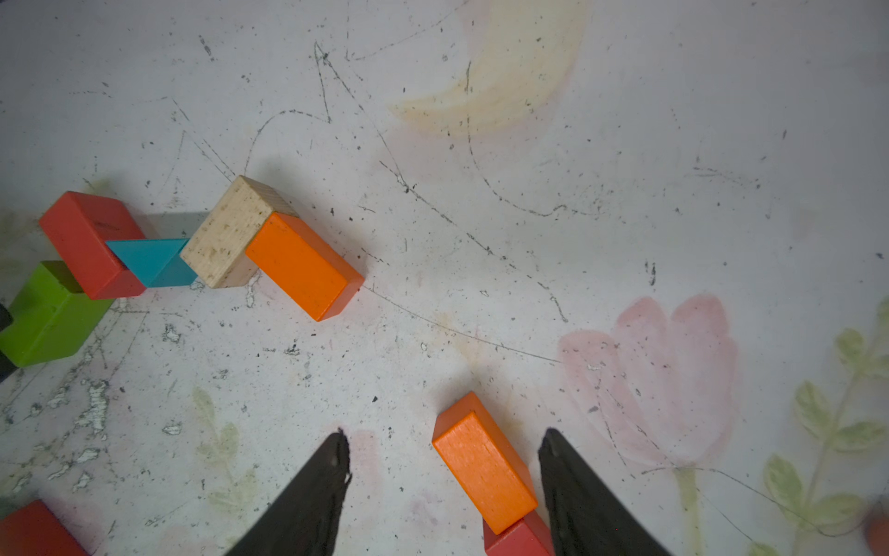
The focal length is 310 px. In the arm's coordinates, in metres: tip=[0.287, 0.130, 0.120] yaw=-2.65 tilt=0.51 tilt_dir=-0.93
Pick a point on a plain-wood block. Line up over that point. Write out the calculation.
Plain-wood block: pixel (214, 255)
Spot straight below the gripper: (456, 364)
Gap right in the image ≈ -0.143 m
Gap up in the image ≈ 0.064 m
Image right, in the arm's axes = (cos(yaw), sin(yaw)) = (cos(-2.65), sin(-2.65)) = (-0.882, -0.472)
Image up, in the arm's axes = (-sin(yaw), cos(yaw)) = (0.472, -0.882)
Move = gap right × image right + gap up × image up = -0.143 × (-0.882, -0.472) + 0.064 × (0.472, -0.882) = (0.156, 0.011) m
Target = tip + move = (0.287, 0.130) + (0.156, 0.011) = (0.443, 0.141) m
Length of the move = √(0.156² + 0.011²) = 0.156 m
Lined up before moving (within 0.02 m)? 0.156 ≥ 0.02, so no
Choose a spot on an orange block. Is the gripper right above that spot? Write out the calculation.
Orange block: pixel (285, 249)
Spot straight below the gripper: (456, 364)
Gap right in the image ≈ -0.098 m
Gap up in the image ≈ 0.067 m
Image right, in the arm's axes = (cos(yaw), sin(yaw)) = (cos(-2.65), sin(-2.65)) = (-0.882, -0.472)
Image up, in the arm's axes = (-sin(yaw), cos(yaw)) = (0.472, -0.882)
Move = gap right × image right + gap up × image up = -0.098 × (-0.882, -0.472) + 0.067 × (0.472, -0.882) = (0.118, -0.013) m
Target = tip + move = (0.287, 0.130) + (0.118, -0.013) = (0.405, 0.117) m
Length of the move = √(0.118² + (-0.013)²) = 0.119 m
Lined up (within 0.02 m)? 0.119 ≥ 0.02, so no
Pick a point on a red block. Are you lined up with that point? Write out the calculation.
Red block: pixel (84, 221)
Spot straight below the gripper: (456, 364)
Gap right in the image ≈ -0.227 m
Gap up in the image ≈ 0.084 m
Image right, in the arm's axes = (cos(yaw), sin(yaw)) = (cos(-2.65), sin(-2.65)) = (-0.882, -0.472)
Image up, in the arm's axes = (-sin(yaw), cos(yaw)) = (0.472, -0.882)
Move = gap right × image right + gap up × image up = -0.227 × (-0.882, -0.472) + 0.084 × (0.472, -0.882) = (0.240, 0.033) m
Target = tip + move = (0.287, 0.130) + (0.240, 0.033) = (0.527, 0.163) m
Length of the move = √(0.240² + 0.033²) = 0.242 m
Lined up (within 0.02 m)? 0.242 ≥ 0.02, so no
